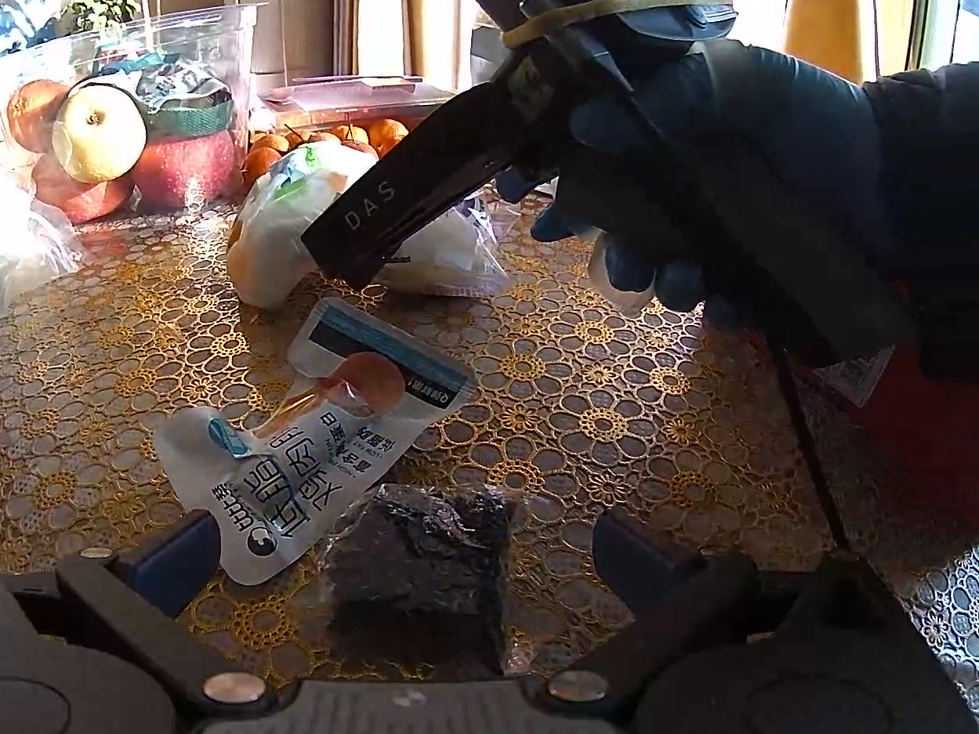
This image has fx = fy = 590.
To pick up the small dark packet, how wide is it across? 5.1 cm.
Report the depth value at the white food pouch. 22.2 cm.
